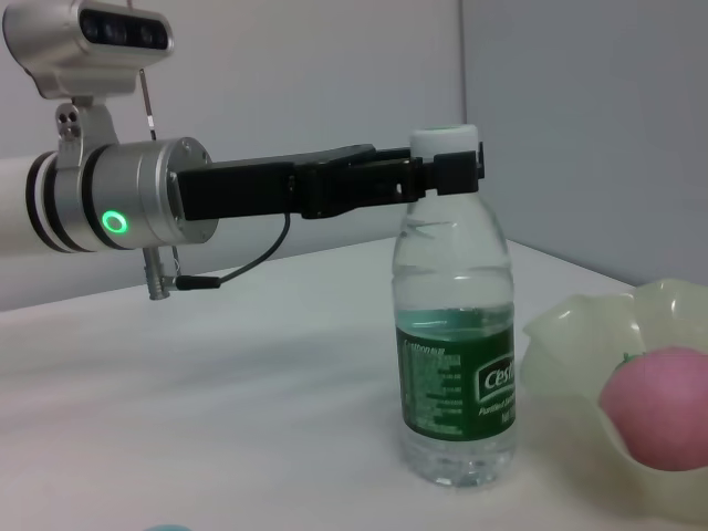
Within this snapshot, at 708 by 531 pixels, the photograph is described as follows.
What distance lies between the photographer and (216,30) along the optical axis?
678 mm

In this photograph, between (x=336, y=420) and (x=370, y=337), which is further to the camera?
(x=370, y=337)

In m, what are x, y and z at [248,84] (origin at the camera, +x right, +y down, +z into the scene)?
(-0.118, -0.191, 0.704)

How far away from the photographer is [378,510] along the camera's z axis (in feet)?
1.079

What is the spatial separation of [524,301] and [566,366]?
0.191 metres

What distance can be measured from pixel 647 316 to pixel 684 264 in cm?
14.1

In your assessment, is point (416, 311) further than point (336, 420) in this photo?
No

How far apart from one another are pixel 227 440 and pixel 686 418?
0.248 meters

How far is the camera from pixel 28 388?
0.488 metres

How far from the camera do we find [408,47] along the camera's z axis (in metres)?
0.745

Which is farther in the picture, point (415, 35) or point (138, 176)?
point (415, 35)

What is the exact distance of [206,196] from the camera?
332 mm

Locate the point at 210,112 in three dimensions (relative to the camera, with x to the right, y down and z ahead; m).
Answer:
(-0.157, -0.161, 0.700)

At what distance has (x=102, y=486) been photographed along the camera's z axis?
0.366m

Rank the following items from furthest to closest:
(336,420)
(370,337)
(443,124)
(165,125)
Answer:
(443,124) > (165,125) > (370,337) > (336,420)

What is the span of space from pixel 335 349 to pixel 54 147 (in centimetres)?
36.2

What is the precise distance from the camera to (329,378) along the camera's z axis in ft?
1.528

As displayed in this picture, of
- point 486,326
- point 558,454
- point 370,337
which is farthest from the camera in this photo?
point 370,337

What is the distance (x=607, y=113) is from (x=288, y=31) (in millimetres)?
332

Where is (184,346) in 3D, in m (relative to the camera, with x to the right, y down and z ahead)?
(-0.142, 0.064, 0.538)

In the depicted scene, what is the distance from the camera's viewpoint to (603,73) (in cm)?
57.6

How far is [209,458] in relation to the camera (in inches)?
15.09

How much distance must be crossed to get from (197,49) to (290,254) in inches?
9.55
